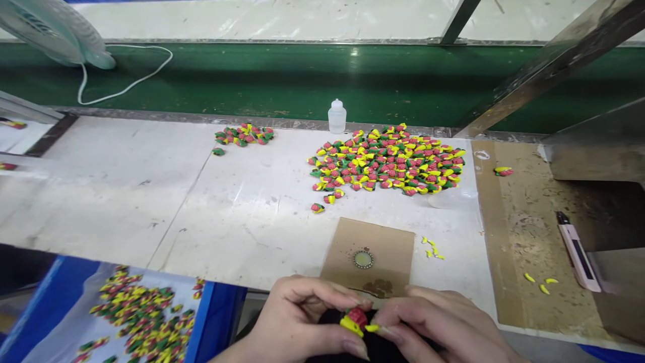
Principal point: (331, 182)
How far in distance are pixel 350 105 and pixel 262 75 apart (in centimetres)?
30.0

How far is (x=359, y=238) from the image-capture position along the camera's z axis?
26.0 cm

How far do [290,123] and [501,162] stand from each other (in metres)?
0.453

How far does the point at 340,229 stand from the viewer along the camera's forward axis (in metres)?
0.267

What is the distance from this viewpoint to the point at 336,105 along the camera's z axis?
11.02 inches

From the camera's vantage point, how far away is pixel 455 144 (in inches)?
12.74

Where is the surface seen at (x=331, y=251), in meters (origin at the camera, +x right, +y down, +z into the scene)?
(0.000, 0.148, 0.255)

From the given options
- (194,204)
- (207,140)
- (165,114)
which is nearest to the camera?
(194,204)

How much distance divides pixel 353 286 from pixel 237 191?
298mm

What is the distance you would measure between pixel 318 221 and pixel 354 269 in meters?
0.112

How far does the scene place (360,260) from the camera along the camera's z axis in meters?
0.242

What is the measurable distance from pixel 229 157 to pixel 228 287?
15.71 inches

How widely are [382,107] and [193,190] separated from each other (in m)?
0.489

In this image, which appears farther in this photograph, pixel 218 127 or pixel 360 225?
pixel 218 127

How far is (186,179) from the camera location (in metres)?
0.338

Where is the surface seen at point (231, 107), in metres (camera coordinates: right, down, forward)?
(-0.262, -0.260, 0.414)

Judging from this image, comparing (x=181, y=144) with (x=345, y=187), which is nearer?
(x=345, y=187)

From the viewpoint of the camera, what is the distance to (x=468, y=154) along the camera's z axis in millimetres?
315

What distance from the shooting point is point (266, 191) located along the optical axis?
314 millimetres

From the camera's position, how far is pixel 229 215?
0.984 feet

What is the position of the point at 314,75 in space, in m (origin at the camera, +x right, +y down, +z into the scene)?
(-0.047, -0.389, 0.434)

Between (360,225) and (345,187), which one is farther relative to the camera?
(345,187)

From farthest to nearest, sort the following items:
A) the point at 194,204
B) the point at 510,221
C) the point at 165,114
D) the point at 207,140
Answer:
the point at 165,114 → the point at 207,140 → the point at 194,204 → the point at 510,221
